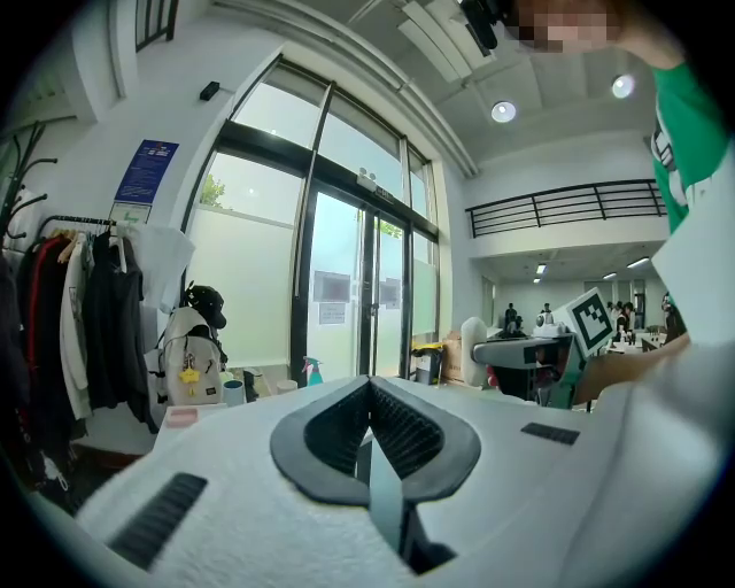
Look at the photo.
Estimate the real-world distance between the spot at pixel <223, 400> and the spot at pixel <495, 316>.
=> Close to 7.00 m.
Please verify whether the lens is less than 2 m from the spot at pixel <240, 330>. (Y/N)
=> Y
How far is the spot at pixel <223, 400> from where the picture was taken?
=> 0.59 m or so.
